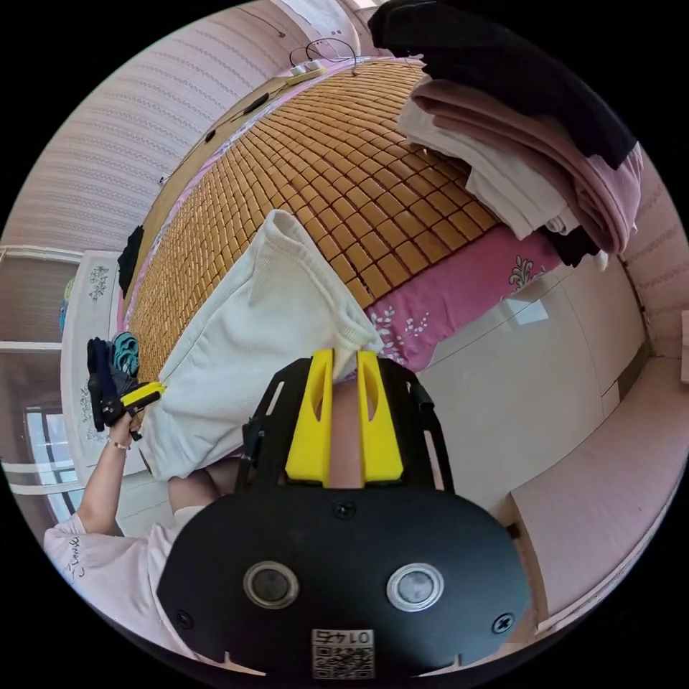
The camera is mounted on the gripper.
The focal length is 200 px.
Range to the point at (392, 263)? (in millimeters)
Looks like 222 millimeters.
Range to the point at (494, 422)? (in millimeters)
Looks like 613 millimeters.
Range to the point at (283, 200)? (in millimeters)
Looks like 295 millimeters.
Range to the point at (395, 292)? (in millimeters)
Looks like 223 millimeters.
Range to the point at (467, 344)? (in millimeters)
Looks like 661 millimeters.
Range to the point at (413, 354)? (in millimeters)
Looks like 254 millimeters.
